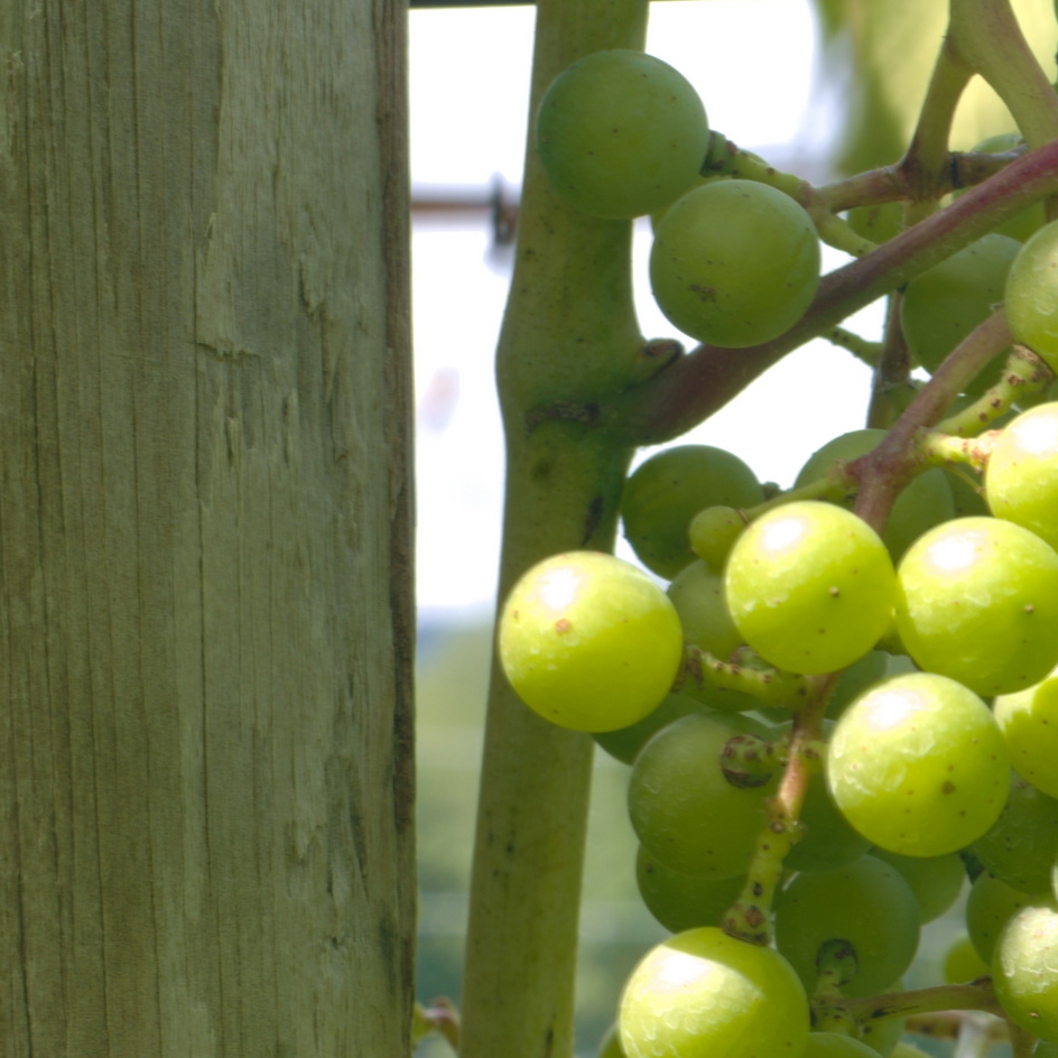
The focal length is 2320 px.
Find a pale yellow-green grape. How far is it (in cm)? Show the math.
Position in the image: (713, 1021)
Edges: (619, 998), (807, 1043)
Size in pixels = √((807 − 619)² + (1043 − 998)²) = 193 px
Actual size ≈ 1.4 cm
Depth = focal length × actual size ÷ size in pixels = 2320 × 1.4 ÷ 193 = 16.8 cm
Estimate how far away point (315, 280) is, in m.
0.181
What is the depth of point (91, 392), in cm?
16.8
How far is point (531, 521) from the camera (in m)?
0.204
